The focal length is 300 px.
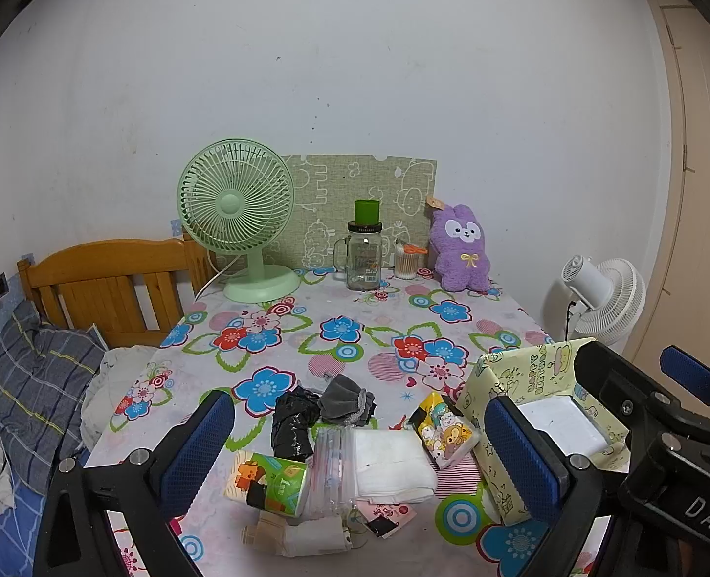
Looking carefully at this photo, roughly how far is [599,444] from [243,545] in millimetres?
399

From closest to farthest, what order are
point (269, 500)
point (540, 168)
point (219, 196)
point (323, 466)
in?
point (269, 500)
point (323, 466)
point (219, 196)
point (540, 168)

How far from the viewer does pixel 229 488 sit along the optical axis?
0.696 ft

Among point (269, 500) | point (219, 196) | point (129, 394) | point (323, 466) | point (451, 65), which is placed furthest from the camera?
point (451, 65)

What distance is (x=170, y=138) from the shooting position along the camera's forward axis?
1.906ft

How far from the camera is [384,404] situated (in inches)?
13.63

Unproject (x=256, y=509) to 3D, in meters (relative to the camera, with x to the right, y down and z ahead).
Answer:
(-0.092, 0.201, 0.211)

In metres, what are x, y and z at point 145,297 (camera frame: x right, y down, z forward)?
(-0.617, 0.015, 0.734)

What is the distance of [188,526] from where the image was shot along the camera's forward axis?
0.585ft

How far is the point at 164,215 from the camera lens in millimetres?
659

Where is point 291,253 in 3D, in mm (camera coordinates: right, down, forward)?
(-158, -89, 741)

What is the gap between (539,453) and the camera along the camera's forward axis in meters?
0.065

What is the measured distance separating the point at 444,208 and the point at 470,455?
570 millimetres

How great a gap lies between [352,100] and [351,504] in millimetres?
727

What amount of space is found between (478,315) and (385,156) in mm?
414

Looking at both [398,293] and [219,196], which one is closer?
[219,196]

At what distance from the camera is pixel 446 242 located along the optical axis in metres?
0.649

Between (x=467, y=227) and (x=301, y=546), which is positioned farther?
(x=467, y=227)

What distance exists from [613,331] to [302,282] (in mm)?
815

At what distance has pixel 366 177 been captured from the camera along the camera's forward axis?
677 millimetres

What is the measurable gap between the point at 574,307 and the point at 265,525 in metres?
0.870

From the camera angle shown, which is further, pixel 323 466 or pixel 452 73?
pixel 452 73

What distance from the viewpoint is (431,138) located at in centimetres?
64.3
